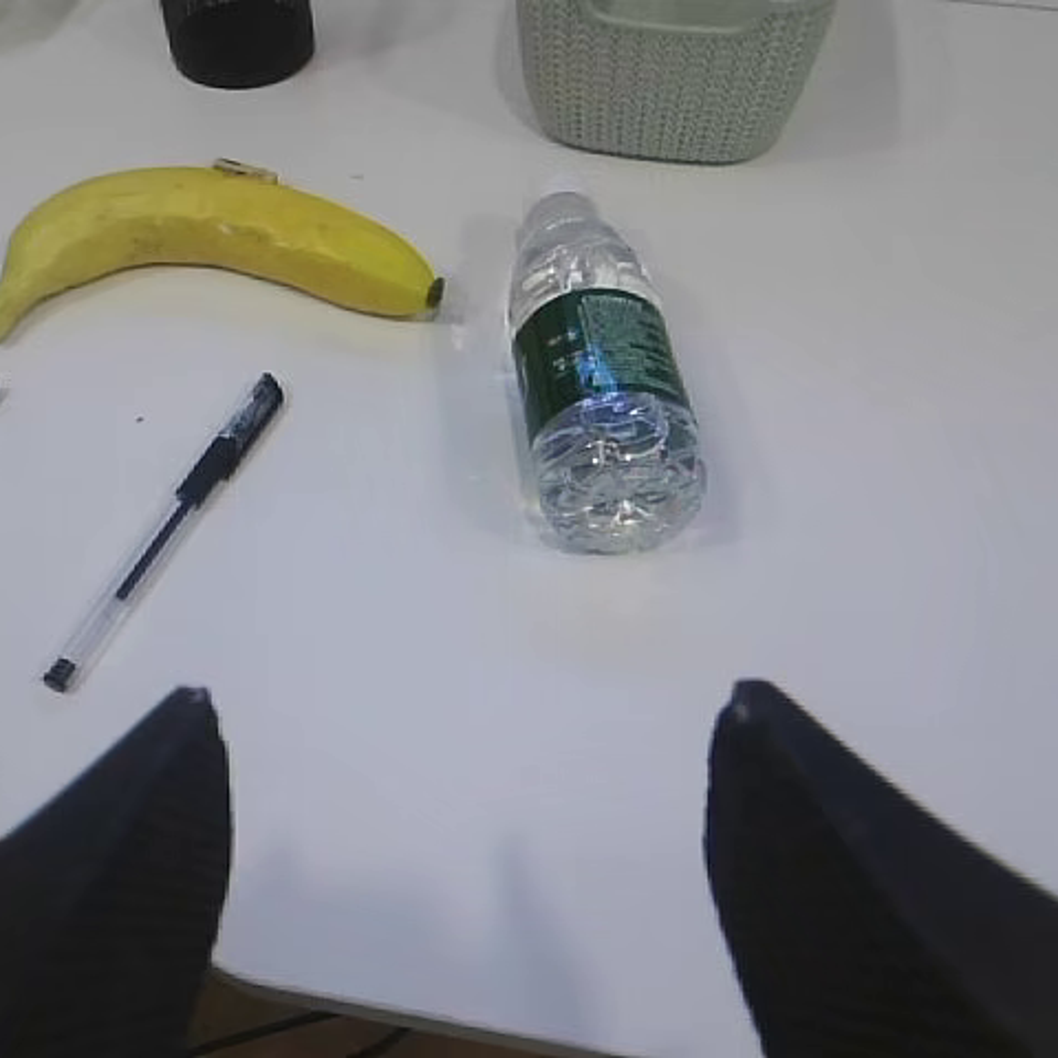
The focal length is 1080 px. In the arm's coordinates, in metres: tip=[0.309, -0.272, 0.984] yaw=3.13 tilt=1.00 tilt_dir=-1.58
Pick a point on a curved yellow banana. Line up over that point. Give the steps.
Curved yellow banana: pixel (232, 219)
Where the gripper would land: (457, 999)
Offset right in the image ≈ -0.093 m
Offset up in the image ≈ 0.308 m
Image right, in the arm's axes = (cos(yaw), sin(yaw)) = (cos(3.13), sin(3.13)) = (-1.000, 0.012)
Image up, in the arm's axes = (-sin(yaw), cos(yaw)) = (-0.012, -1.000)
Move = offset right × image right + offset up × image up = -0.093 × (-1.000, 0.012) + 0.308 × (-0.012, -1.000) = (0.089, -0.309) m
Goal = tip + move = (0.309, -0.272) + (0.089, -0.309) = (0.398, -0.581) m
Distance to move = √(0.089² + (-0.309)²) = 0.322 m
Lined up already (within 0.02 m)? 0.322 ≥ 0.02, so no
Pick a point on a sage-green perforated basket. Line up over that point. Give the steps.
Sage-green perforated basket: pixel (642, 78)
Where the gripper would land: (457, 999)
Offset right in the image ≈ 0.091 m
Offset up in the image ≈ 0.382 m
Image right, in the arm's axes = (cos(yaw), sin(yaw)) = (cos(3.13), sin(3.13)) = (-1.000, 0.012)
Image up, in the arm's axes = (-sin(yaw), cos(yaw)) = (-0.012, -1.000)
Move = offset right × image right + offset up × image up = 0.091 × (-1.000, 0.012) + 0.382 × (-0.012, -1.000) = (-0.096, -0.381) m
Goal = tip + move = (0.309, -0.272) + (-0.096, -0.381) = (0.213, -0.653) m
Distance to move = √((-0.096)² + (-0.381)²) = 0.393 m
Lined up already (within 0.02 m)? 0.393 ≥ 0.02, so no
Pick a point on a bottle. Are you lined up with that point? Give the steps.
Bottle: pixel (613, 435)
Where the gripper would land: (457, 999)
Offset right in the image ≈ 0.055 m
Offset up in the image ≈ 0.165 m
Image right, in the arm's axes = (cos(yaw), sin(yaw)) = (cos(3.13), sin(3.13)) = (-1.000, 0.012)
Image up, in the arm's axes = (-sin(yaw), cos(yaw)) = (-0.012, -1.000)
Move = offset right × image right + offset up × image up = 0.055 × (-1.000, 0.012) + 0.165 × (-0.012, -1.000) = (-0.057, -0.164) m
Goal = tip + move = (0.309, -0.272) + (-0.057, -0.164) = (0.252, -0.436) m
Distance to move = √((-0.057)² + (-0.164)²) = 0.174 m
Lined up (within 0.02 m)? 0.174 ≥ 0.02, so no
